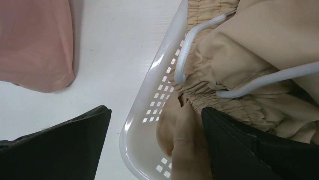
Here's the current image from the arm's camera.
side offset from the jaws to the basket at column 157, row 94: right: 0.2 cm
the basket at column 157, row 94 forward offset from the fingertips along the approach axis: 2.8 cm
